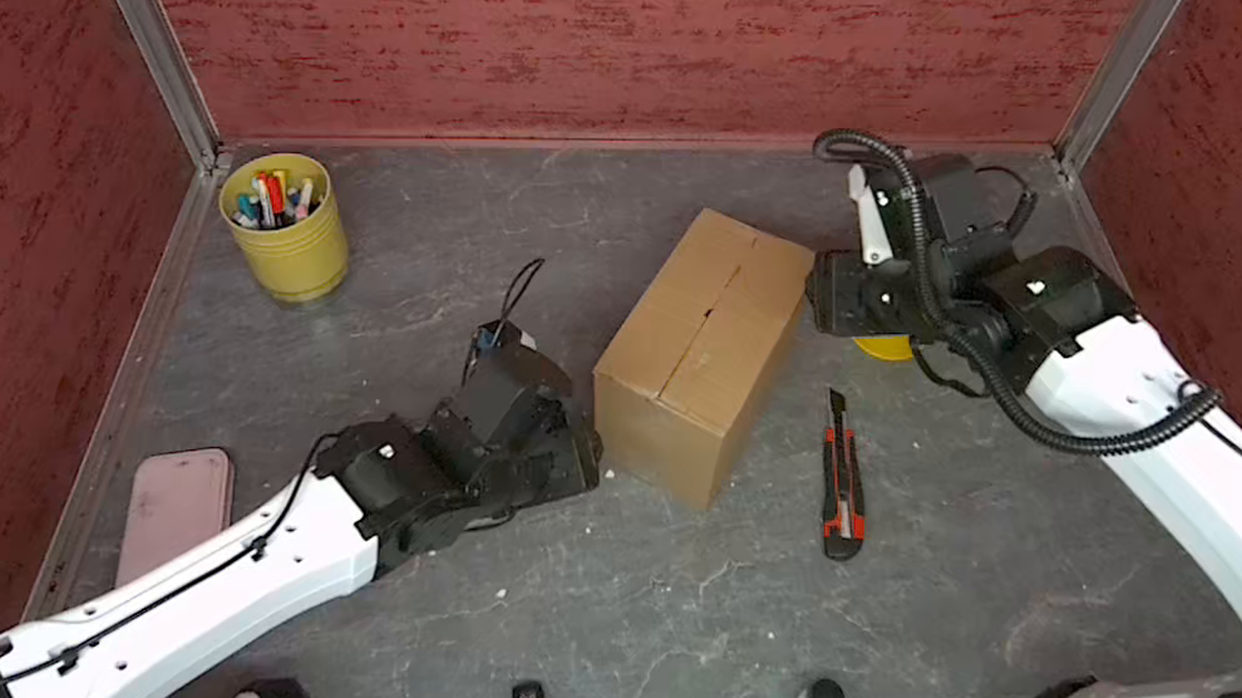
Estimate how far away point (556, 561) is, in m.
0.880
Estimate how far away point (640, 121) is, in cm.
123.7
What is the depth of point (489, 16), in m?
1.098
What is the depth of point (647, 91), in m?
1.198
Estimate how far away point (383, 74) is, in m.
1.171
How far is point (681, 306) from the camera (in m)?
0.878
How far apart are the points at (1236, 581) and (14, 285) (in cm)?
98.2
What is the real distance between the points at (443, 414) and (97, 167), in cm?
65.1
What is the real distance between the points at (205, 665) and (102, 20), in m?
0.804
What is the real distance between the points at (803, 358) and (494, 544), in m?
0.396
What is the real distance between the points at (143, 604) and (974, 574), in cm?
74.2
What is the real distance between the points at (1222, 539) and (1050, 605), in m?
0.472
